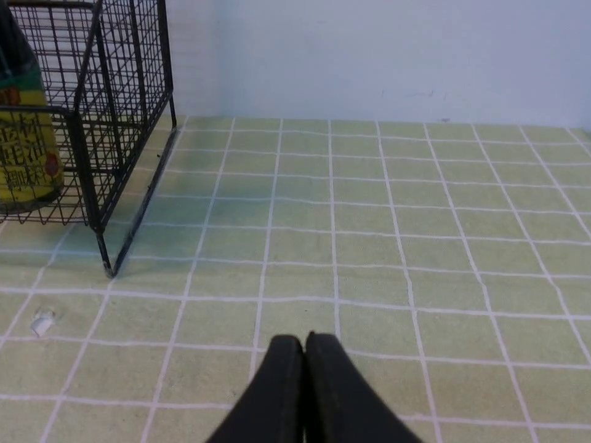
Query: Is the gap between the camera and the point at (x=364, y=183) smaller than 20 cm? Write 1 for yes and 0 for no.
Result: 0
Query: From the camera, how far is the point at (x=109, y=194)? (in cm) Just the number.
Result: 36.9
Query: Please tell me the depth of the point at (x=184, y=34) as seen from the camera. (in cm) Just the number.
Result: 53.3
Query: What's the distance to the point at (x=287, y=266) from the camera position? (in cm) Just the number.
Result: 38.2
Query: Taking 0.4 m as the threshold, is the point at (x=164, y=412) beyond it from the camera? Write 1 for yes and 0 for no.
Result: 0
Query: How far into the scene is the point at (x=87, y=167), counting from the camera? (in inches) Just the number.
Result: 12.6
